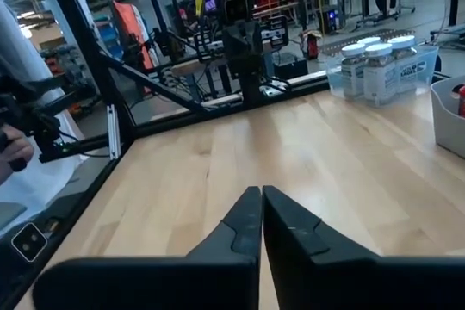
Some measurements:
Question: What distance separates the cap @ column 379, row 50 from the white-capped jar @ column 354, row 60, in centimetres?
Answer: 6.3 cm

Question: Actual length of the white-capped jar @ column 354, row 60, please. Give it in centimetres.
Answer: 11.0 cm

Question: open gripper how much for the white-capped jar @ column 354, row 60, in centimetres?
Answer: 4.6 cm

